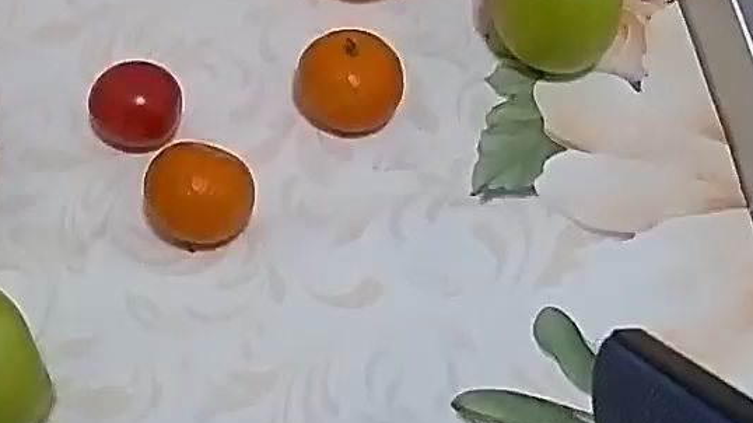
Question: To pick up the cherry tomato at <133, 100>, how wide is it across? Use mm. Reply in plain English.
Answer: I'd put it at 33 millimeters.

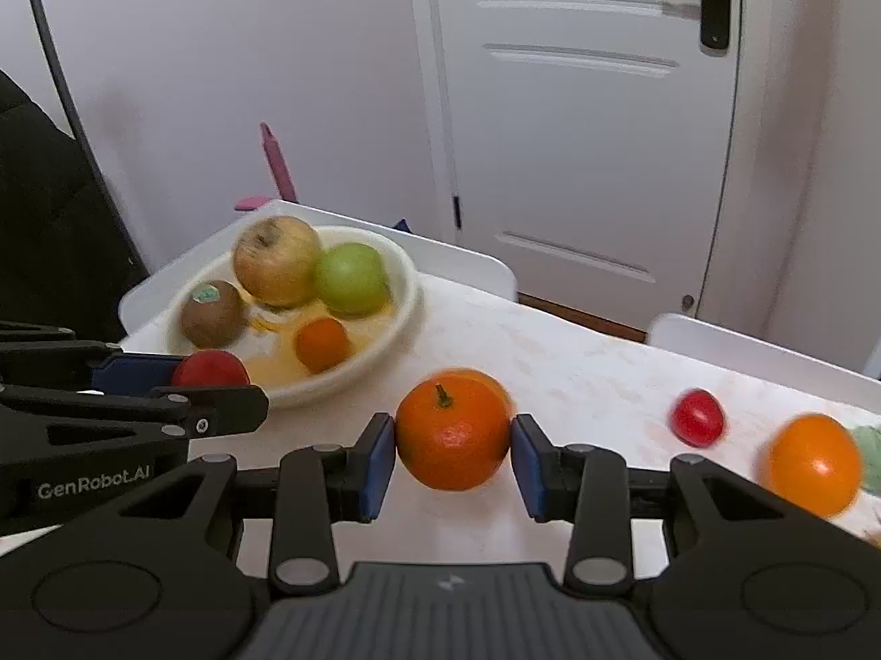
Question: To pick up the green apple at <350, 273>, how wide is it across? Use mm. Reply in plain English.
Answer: I'd put it at 53 millimeters.

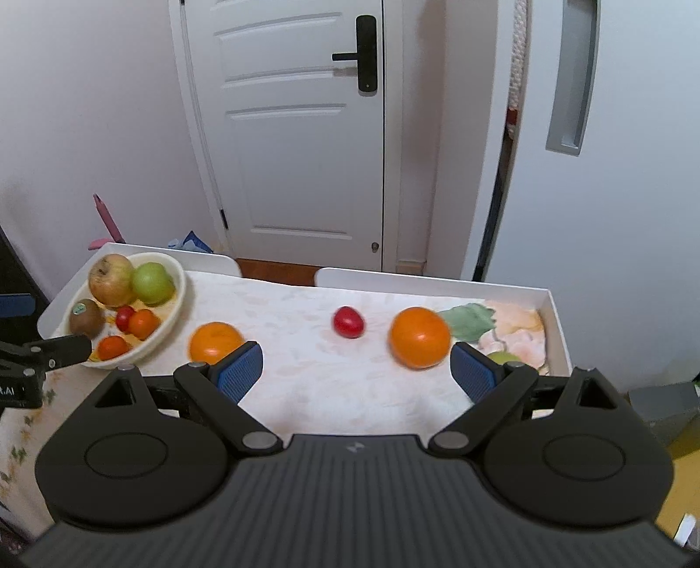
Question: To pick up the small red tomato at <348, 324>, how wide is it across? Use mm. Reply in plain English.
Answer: I'd put it at 35 millimeters.

